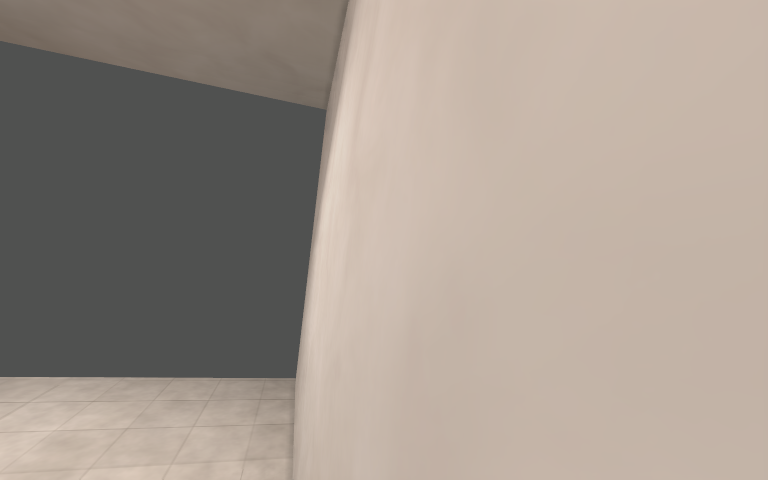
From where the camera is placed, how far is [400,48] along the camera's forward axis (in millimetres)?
421

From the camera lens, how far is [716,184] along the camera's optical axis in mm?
80

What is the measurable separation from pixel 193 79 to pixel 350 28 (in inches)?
76.48

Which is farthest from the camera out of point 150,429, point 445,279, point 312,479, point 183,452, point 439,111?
point 150,429

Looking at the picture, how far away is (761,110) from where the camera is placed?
7.4cm

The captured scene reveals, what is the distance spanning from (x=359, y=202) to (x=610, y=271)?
1.684ft

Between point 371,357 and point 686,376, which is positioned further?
point 371,357

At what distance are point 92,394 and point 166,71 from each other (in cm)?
240.6

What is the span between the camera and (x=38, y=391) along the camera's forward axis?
7.228 ft

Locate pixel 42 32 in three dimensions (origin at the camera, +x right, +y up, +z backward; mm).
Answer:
(-2260, 1373, -2136)

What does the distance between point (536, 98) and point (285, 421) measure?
248.5 centimetres

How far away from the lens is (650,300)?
0.092 meters

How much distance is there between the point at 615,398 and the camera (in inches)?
3.88

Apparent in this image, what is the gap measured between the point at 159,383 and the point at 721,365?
3219 millimetres

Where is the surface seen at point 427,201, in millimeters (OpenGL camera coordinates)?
(36, 32, -268)

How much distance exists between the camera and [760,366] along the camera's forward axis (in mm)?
69

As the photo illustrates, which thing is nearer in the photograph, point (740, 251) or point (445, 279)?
point (740, 251)

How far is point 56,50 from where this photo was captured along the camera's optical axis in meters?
2.345

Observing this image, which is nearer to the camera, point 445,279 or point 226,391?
point 445,279

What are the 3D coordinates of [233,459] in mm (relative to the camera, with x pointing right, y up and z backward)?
(-808, -1178, -1731)

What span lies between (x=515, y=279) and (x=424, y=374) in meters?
0.121

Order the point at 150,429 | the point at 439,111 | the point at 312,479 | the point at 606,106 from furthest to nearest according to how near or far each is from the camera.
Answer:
the point at 150,429
the point at 312,479
the point at 439,111
the point at 606,106

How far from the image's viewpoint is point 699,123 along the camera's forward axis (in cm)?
8.5
